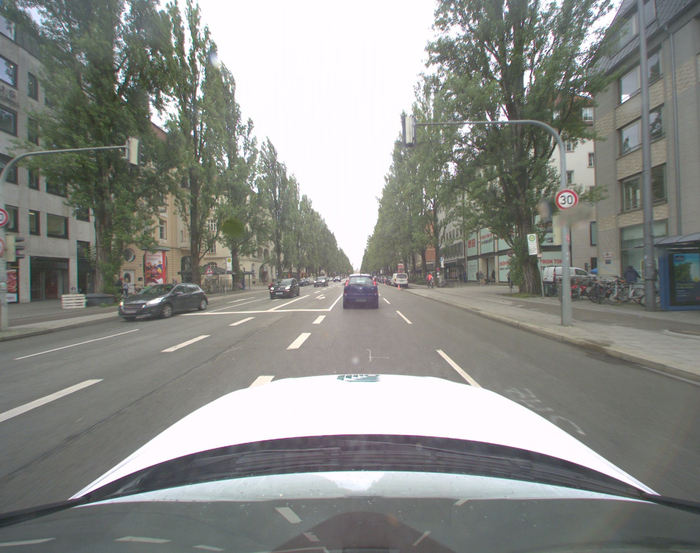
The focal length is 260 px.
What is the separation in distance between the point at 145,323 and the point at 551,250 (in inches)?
1307

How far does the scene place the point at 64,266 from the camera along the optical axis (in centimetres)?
2142

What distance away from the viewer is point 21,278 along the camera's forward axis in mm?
18300

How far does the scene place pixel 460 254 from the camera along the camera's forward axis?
44024 millimetres

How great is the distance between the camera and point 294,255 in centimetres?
6643

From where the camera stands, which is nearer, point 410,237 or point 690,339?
point 690,339

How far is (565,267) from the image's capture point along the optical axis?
938 inches

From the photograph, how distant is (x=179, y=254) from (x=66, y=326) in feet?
94.1

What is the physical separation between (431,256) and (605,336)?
62156 millimetres

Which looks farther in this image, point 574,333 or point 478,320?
point 478,320

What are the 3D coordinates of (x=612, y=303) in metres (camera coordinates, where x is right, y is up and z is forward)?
(11.10, -1.21, 11.28)

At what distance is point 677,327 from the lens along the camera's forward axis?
6794 millimetres

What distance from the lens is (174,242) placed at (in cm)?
3372

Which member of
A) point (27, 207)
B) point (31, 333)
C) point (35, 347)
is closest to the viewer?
point (35, 347)

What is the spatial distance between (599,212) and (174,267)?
142ft

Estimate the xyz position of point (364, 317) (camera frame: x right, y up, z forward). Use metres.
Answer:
(0.35, -1.53, 9.56)

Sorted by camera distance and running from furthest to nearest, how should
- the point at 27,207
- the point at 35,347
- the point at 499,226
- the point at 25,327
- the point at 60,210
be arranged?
the point at 60,210 → the point at 27,207 → the point at 499,226 → the point at 25,327 → the point at 35,347

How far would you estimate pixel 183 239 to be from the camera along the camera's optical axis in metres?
34.8

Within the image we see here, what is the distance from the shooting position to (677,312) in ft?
29.0

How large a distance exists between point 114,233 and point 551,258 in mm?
36618

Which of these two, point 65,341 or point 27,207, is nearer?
point 65,341

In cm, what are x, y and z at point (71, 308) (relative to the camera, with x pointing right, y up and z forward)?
(-1604, -188, 1480)

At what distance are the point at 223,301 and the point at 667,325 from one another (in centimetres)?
2221
